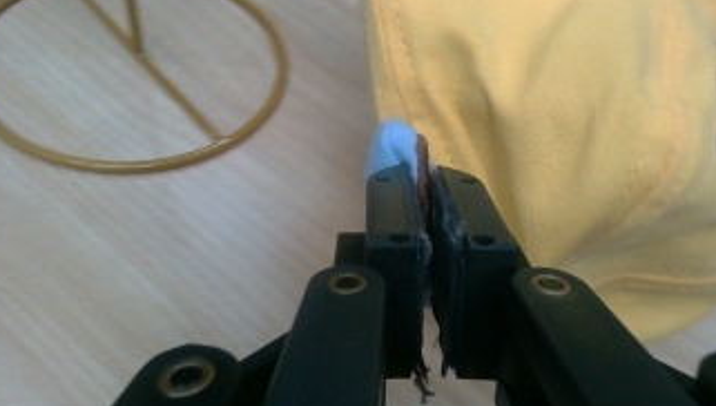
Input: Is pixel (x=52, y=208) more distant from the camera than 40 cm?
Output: no
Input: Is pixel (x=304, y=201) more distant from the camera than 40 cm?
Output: no
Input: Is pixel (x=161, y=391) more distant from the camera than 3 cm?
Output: yes
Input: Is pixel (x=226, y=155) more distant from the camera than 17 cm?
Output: yes
